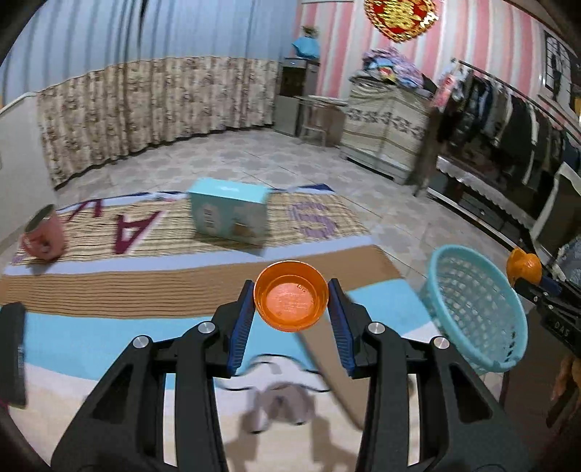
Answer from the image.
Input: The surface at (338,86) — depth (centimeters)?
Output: 224.5
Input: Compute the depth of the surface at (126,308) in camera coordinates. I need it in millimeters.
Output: 192
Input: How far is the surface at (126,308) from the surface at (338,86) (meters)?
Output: 2.854
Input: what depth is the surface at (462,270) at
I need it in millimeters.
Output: 348
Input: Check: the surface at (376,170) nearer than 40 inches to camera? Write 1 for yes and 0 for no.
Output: 0
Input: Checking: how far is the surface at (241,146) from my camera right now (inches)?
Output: 83.5
